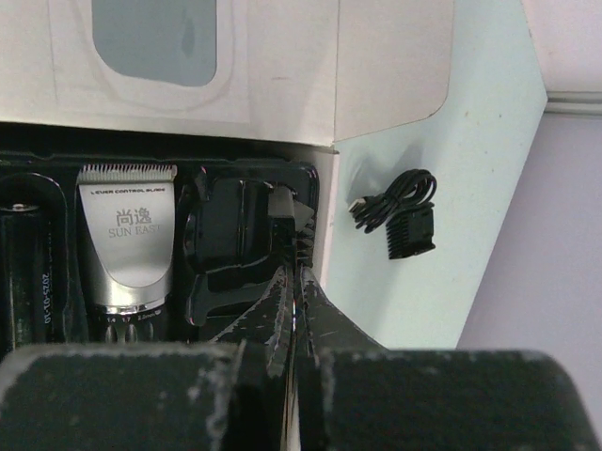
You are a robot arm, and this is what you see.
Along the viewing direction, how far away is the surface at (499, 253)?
around 643 mm
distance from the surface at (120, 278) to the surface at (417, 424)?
around 150 mm
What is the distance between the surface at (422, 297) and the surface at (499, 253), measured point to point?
around 248 mm
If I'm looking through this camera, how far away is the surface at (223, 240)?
around 188 mm
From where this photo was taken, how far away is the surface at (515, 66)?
around 506 mm
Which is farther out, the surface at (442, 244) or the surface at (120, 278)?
the surface at (442, 244)
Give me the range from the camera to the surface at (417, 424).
around 31 mm
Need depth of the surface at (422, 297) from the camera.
around 471 mm
